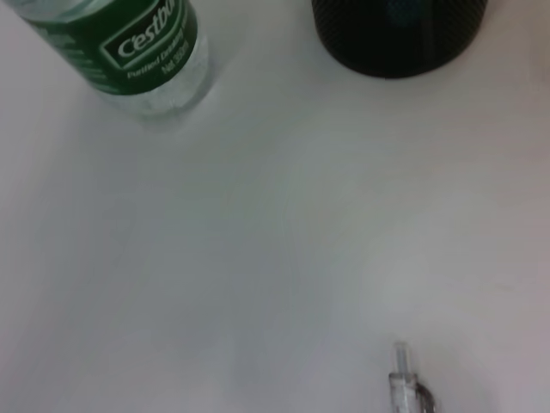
### Locate a bottle with one point.
(142, 52)

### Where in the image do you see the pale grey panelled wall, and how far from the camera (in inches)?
I can't spot any pale grey panelled wall.

